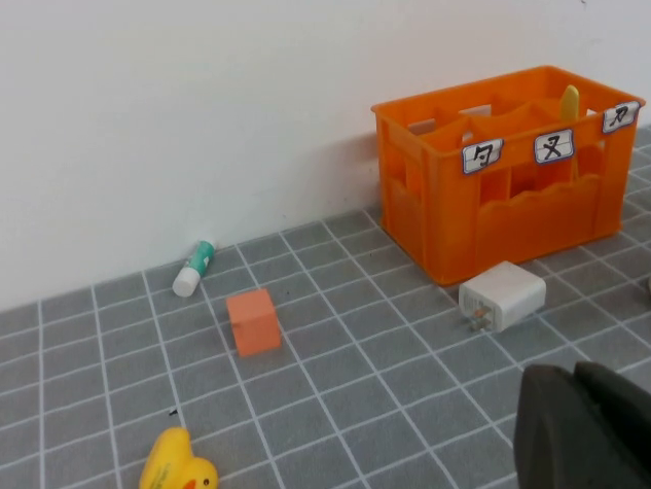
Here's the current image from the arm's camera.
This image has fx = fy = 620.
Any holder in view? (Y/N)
Y
